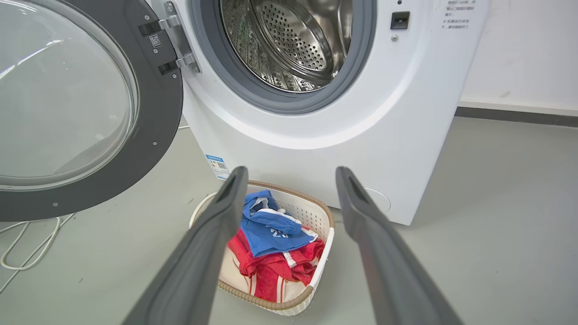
Locate the washing machine door and estimate the distance from the camera (mm). Write "n/a" for anything that's not in the picture. -> 158,113, 462 mm
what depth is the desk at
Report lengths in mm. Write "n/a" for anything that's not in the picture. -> n/a
Point to a white basket. Write "n/a" for anything that's not in the picture. -> 325,212
Please give distance of the spot at 325,190 from the spot at 334,244. Report lengths in mm. -> Straight line: 140 mm.
